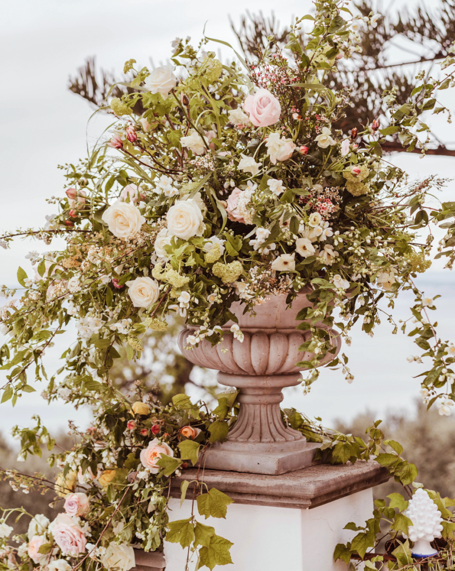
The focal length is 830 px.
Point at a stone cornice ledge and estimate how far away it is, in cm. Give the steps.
Location: (289, 484)
Opposite edges: (171, 489), (389, 477)
Apparent size = √((389 − 171)² + (489 − 477)²) = 218 px
True size ≈ 51.6 cm
Depth = focal length × true size ÷ apparent size = 830 × 51.6 ÷ 218 = 196.5 cm
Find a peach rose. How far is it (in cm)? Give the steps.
Location: (263, 108)
Opposite edges: (253, 95), (273, 122)
Apparent size = √((273 − 253)² + (122 − 95)²) = 34 px
True size ≈ 7.6 cm
Depth = focal length × true size ÷ apparent size = 830 × 7.6 ÷ 34 = 185.5 cm
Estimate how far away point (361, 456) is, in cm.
218.7
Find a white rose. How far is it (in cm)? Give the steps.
Location: (123, 219)
Opposite edges: (103, 212), (141, 225)
Apparent size = √((141 − 103)² + (225 − 212)²) = 40 px
True size ≈ 9.1 cm
Depth = focal length × true size ÷ apparent size = 830 × 9.1 ÷ 40 = 188.8 cm
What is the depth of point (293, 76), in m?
1.926
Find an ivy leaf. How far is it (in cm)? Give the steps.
Location: (213, 503)
Opposite edges: (197, 506), (233, 501)
Apparent size = √((233 − 197)² + (506 − 501)²) = 36 px
True size ≈ 8.1 cm
Depth = focal length × true size ÷ apparent size = 830 × 8.1 ÷ 36 = 186.8 cm
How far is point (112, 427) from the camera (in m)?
2.105
